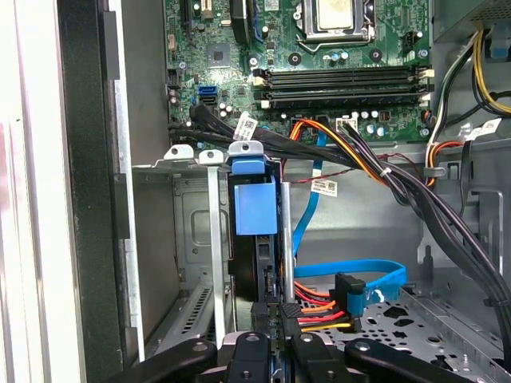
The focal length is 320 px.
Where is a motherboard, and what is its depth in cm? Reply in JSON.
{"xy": [284, 61], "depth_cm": 29.5}
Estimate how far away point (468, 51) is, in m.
0.280
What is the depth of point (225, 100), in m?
0.297
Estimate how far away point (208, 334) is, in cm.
22.4
